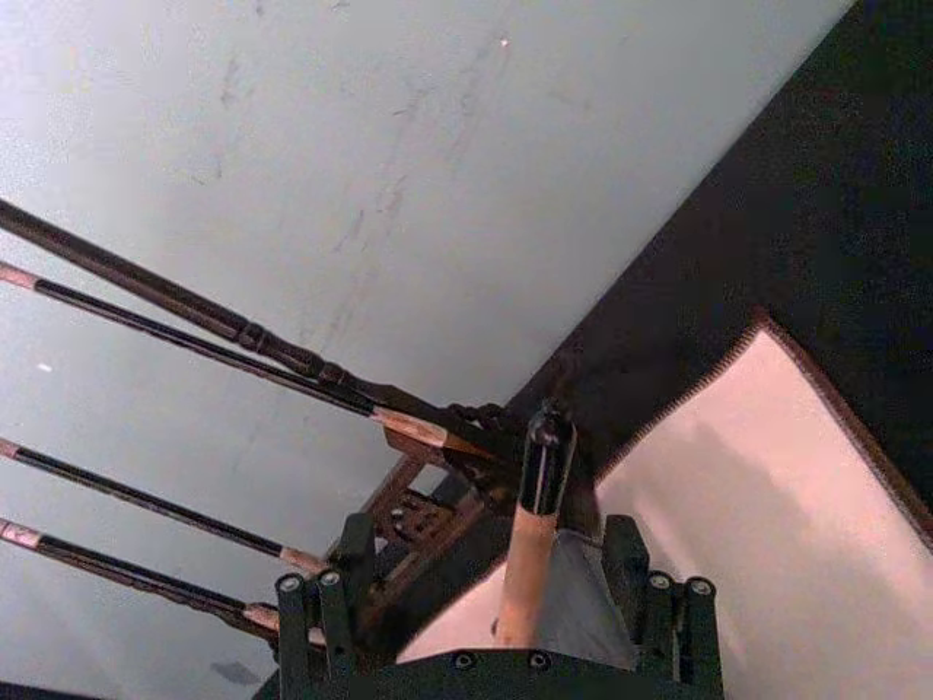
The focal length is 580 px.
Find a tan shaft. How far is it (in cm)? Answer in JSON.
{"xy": [532, 531], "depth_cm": 18.7}
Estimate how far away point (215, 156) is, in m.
0.379
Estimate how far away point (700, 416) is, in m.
0.275
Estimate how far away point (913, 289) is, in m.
0.209
